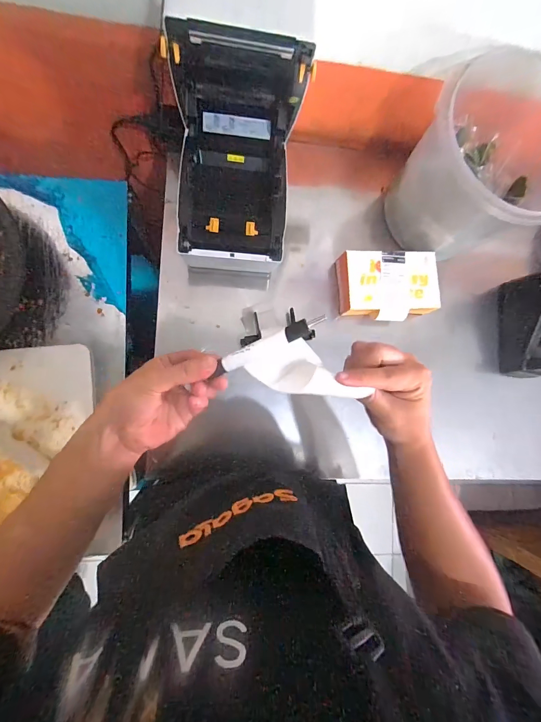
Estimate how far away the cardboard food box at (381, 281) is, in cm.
63.6
